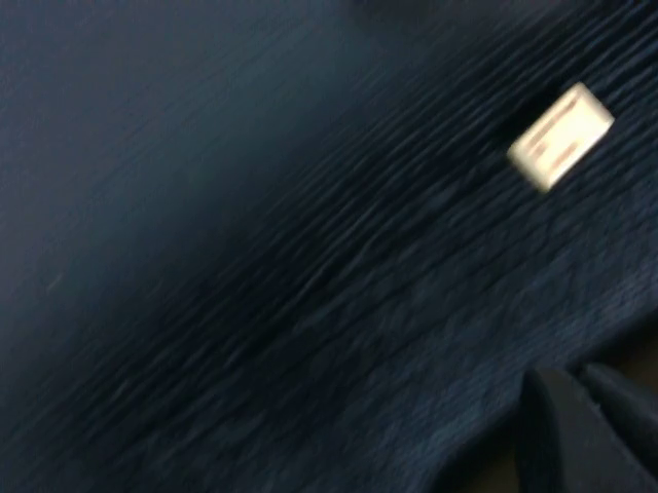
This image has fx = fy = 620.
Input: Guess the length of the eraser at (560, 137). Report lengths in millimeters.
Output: 39 millimeters.
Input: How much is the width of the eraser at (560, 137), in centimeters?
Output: 2.2 centimeters.
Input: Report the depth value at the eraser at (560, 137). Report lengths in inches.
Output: 9.3 inches.
